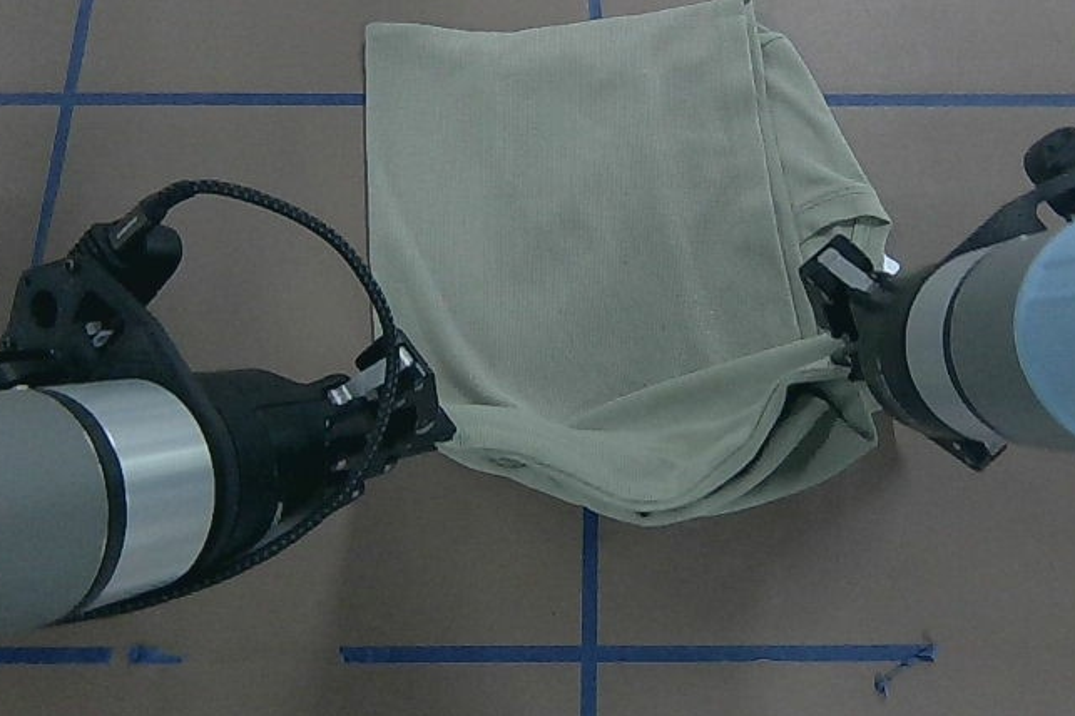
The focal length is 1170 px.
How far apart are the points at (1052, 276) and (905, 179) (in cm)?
55.4
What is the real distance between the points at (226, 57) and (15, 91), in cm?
16.0
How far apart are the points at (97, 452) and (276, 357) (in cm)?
47.3
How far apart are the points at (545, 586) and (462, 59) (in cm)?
38.8
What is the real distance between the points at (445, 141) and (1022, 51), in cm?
45.5
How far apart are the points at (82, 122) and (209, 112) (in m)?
0.096
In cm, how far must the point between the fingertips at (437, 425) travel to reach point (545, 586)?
23.4
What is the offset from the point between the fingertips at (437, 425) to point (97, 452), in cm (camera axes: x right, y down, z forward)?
-6.8, -2.7, -22.5
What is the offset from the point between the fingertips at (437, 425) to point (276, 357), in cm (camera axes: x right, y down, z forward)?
-15.1, -1.0, 24.1
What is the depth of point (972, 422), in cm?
41.9
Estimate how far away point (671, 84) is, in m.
0.890
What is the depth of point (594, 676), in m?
0.752
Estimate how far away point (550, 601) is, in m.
0.767
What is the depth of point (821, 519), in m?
0.789
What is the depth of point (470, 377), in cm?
80.2
